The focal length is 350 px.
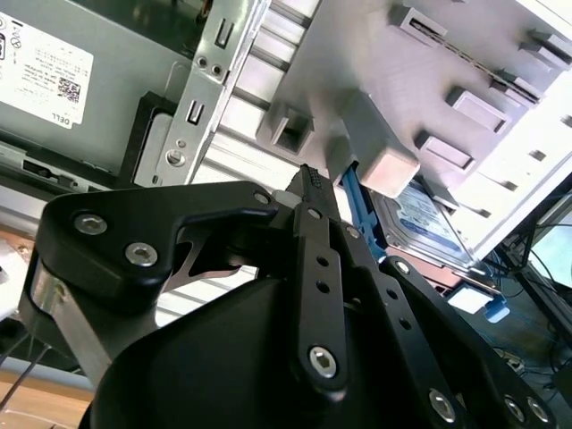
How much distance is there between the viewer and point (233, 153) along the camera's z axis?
1.184ft

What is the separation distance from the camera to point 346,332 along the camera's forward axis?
0.248 ft

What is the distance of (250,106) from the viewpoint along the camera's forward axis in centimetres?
33.4

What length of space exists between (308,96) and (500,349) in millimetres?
2020

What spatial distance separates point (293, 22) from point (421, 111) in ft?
0.460

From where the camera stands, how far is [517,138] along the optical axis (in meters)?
0.350

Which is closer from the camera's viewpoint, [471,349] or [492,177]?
[471,349]

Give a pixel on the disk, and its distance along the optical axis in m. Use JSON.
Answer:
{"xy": [428, 224], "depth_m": 0.282}

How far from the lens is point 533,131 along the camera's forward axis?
34.7 centimetres

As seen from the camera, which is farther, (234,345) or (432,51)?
(432,51)

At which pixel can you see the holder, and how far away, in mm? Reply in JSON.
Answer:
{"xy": [377, 143], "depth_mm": 216}

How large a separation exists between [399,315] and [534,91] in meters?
0.308

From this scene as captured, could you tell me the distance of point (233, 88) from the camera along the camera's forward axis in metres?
0.320

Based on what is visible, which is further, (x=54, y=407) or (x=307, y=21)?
(x=54, y=407)

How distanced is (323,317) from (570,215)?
1.525m

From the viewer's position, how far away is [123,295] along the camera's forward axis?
2.73 inches

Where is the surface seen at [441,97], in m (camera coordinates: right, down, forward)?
(0.144, -0.105, 0.321)

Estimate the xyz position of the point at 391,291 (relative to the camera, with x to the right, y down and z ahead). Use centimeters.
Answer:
(2.9, 2.1, 9.5)

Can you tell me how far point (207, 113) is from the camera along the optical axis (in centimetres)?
16.6
